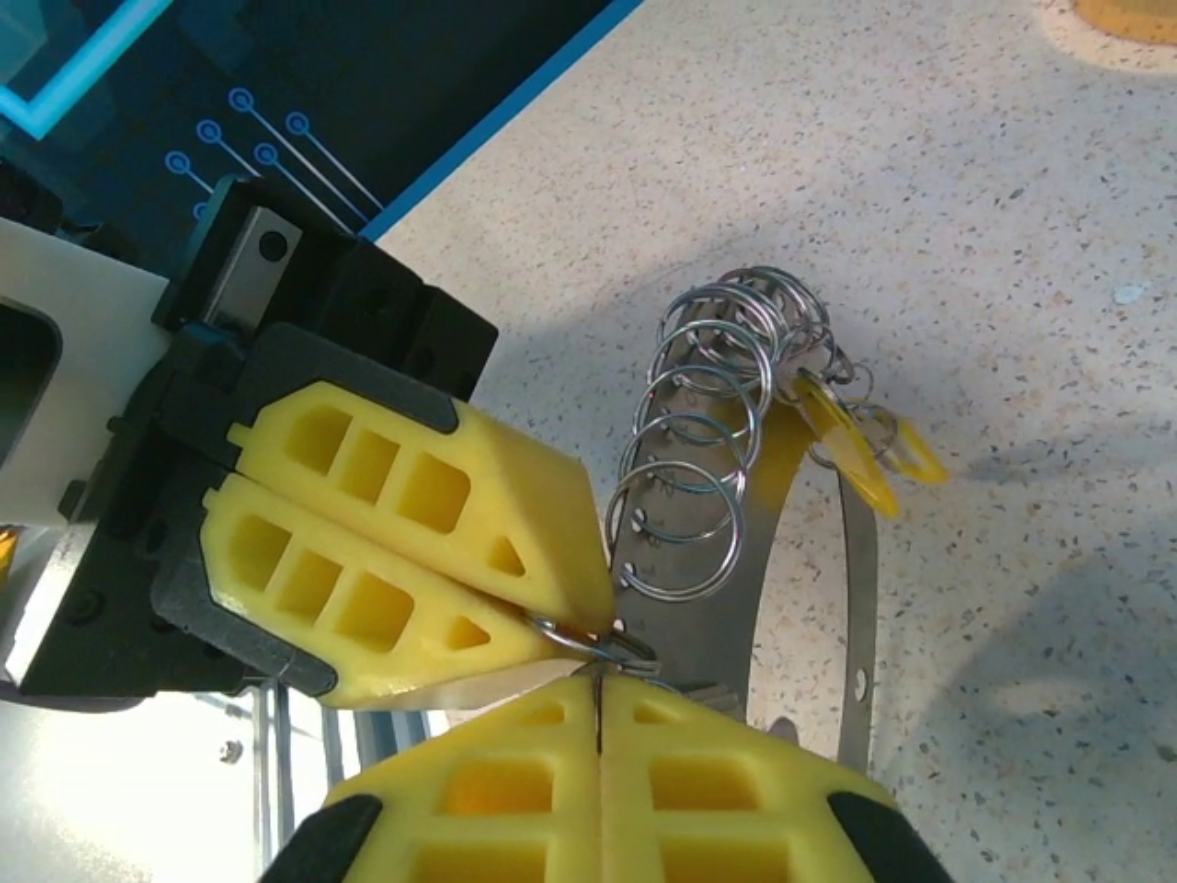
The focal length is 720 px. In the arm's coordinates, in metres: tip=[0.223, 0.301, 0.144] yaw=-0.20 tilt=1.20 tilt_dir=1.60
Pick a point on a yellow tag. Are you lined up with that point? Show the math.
Yellow tag: pixel (856, 458)
Spot straight below the gripper: (872, 867)
Gap right in the image: about 0.033 m (measured parallel to the ground, though from here the point appears left of the landing spot)
Gap up in the image: about 0.064 m
Image right, in the arm's axes = (cos(yaw), sin(yaw)) = (cos(-0.20), sin(-0.20)) = (0.980, -0.199)
Image up, in the arm's axes = (-sin(yaw), cos(yaw)) = (0.199, 0.980)
Move = gap right * image right + gap up * image up = 0.033 * (0.980, -0.199) + 0.064 * (0.199, 0.980) = (0.045, 0.056) m
Goal = tip + move = (0.223, 0.301) + (0.045, 0.056) = (0.268, 0.357) m
Length of the move = sqrt(0.045^2 + 0.056^2) = 0.072 m
Lined up (within 0.02 m)? 0.072 >= 0.02, so no
